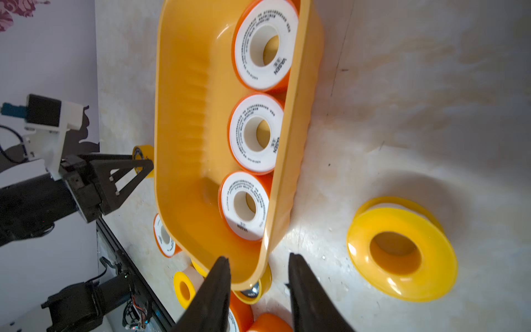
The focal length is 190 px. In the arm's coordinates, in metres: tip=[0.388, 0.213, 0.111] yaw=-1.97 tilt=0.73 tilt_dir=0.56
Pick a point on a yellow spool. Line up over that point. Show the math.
Yellow spool: at (415, 275)
Going straight down, the gripper lands at: (322, 213)
Error right in the image ≈ 0.066 m
Error up in the image ≈ -0.018 m
Image right, in the arm's axes = (cos(yaw), sin(yaw)) = (cos(-1.97), sin(-1.97)) = (-0.389, -0.921)
Image up, in the arm's axes = (-sin(yaw), cos(yaw)) = (0.921, -0.389)
Move = error right × image right + error up × image up = 0.066 × (-0.389, -0.921) + (-0.018) × (0.921, -0.389) = (-0.042, -0.054) m
Target = tip + move = (0.388, 0.213) + (-0.042, -0.054) = (0.346, 0.159) m
Length of the move = √((-0.042)² + (-0.054)²) = 0.068 m
Lined up to begin with (within 0.02 m)? 0.068 ≥ 0.02, so no
